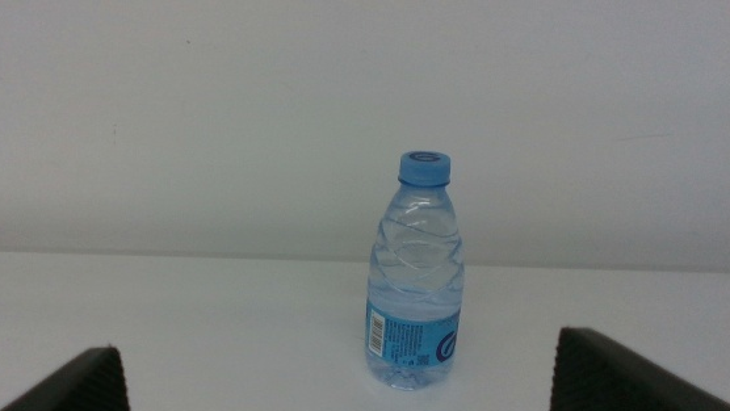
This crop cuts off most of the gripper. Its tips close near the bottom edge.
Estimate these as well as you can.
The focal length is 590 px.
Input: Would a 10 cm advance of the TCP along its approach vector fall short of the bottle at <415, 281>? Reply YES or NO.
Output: YES.
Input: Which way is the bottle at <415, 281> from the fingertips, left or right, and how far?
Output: 54 mm right.
